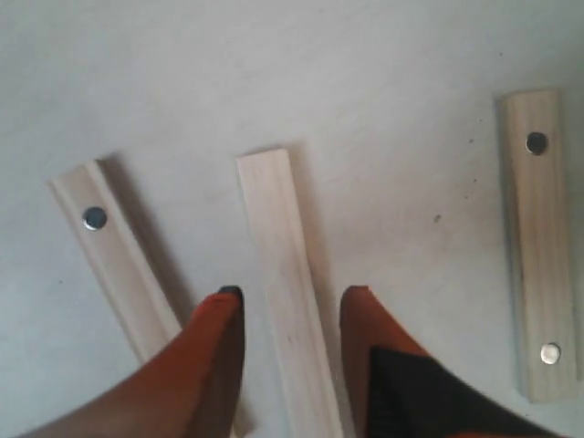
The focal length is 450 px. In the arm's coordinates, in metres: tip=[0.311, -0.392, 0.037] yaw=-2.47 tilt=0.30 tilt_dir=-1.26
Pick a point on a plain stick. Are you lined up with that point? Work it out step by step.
Plain stick: pixel (278, 237)
Spot straight below the gripper: (283, 282)
Offset right in the picture ≈ -0.001 m
Offset up in the picture ≈ 0.016 m
Picture right, in the arm's axes = (cos(yaw), sin(yaw)) = (cos(-2.47), sin(-2.47)) = (-0.783, -0.622)
Picture up, in the arm's axes = (-sin(yaw), cos(yaw)) = (0.622, -0.783)
Move = offset right × picture right + offset up × picture up = -0.001 × (-0.783, -0.622) + 0.016 × (0.622, -0.783) = (0.011, -0.012) m
Target = tip + move = (0.311, -0.392) + (0.011, -0.012) = (0.322, -0.404) m
Distance to move = √(0.011² + (-0.012)²) = 0.016 m
Lined up (within 0.02 m)? 0.016 < 0.02, so yes
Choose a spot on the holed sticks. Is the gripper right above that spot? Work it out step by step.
Holed sticks: pixel (110, 247)
Spot straight below the gripper: (283, 282)
Offset right in the picture ≈ -0.058 m
Offset up in the picture ≈ 0.013 m
Picture right, in the arm's axes = (cos(yaw), sin(yaw)) = (cos(-2.47), sin(-2.47)) = (-0.783, -0.622)
Picture up, in the arm's axes = (-sin(yaw), cos(yaw)) = (0.622, -0.783)
Move = offset right × picture right + offset up × picture up = -0.058 × (-0.783, -0.622) + 0.013 × (0.622, -0.783) = (0.054, 0.026) m
Target = tip + move = (0.311, -0.392) + (0.054, 0.026) = (0.365, -0.366) m
Distance to move = √(0.054² + 0.026²) = 0.060 m
Lined up (within 0.02 m)? 0.060 ≥ 0.02, so no
